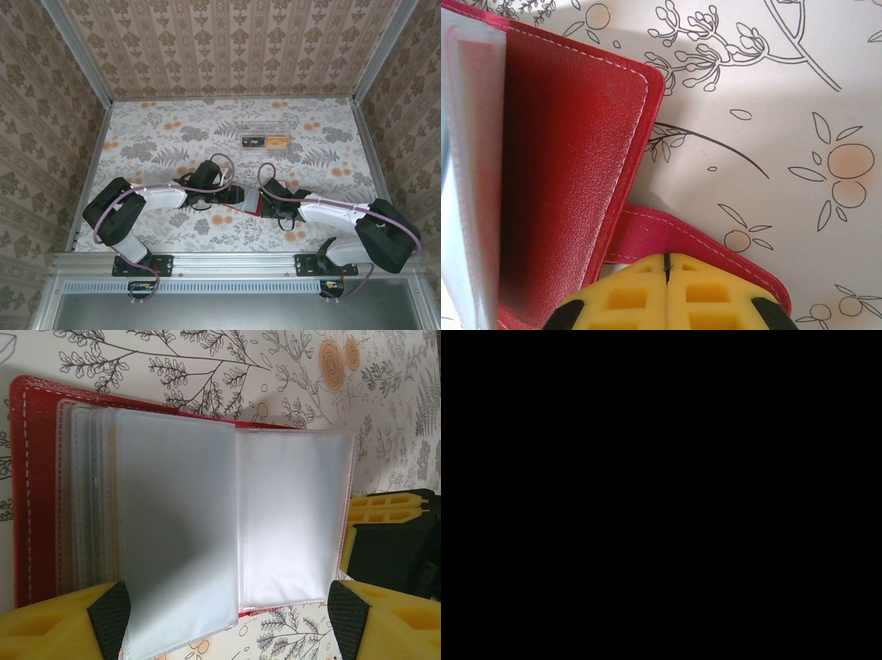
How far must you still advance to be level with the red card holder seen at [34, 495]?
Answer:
Approx. 9 millimeters.
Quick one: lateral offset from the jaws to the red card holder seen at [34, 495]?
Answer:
Close to 64 millimeters left.
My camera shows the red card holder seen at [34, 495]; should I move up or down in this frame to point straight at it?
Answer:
Move up in the image.
